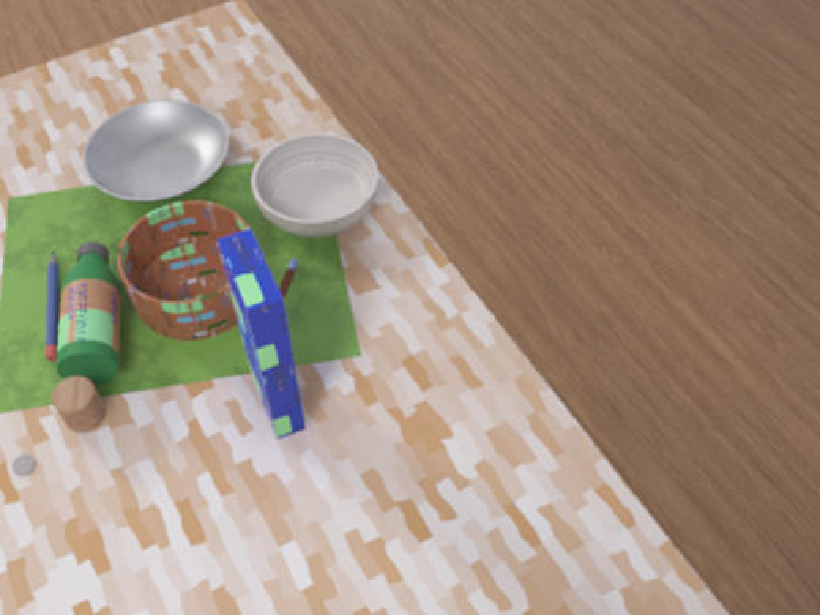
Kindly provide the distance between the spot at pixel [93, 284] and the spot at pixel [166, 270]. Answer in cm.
9.1
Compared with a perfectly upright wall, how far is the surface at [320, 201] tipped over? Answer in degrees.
90
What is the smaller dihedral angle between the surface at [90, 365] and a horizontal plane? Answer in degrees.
90
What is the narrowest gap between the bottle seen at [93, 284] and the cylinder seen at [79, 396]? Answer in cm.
1.2
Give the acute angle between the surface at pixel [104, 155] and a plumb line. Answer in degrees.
50
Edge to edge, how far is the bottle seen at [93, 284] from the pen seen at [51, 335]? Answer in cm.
1.5
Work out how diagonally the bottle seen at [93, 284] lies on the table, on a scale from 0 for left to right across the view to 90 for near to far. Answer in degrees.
80
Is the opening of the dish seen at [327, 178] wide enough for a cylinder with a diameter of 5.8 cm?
Yes.
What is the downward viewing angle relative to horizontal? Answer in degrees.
52
